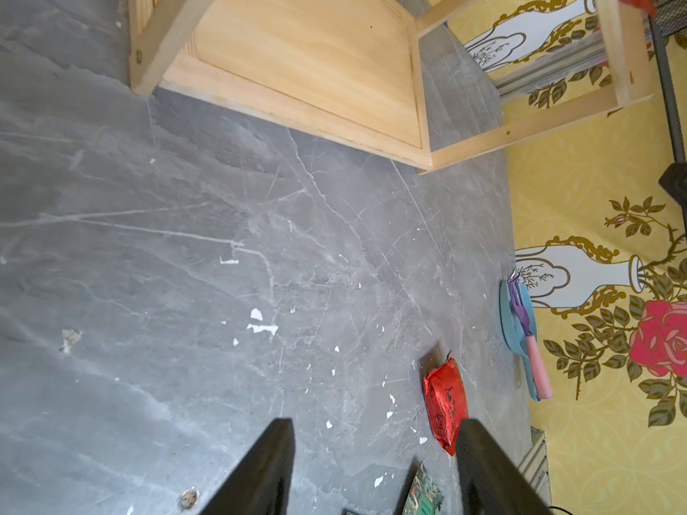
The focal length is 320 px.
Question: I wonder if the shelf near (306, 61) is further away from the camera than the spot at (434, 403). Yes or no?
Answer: No

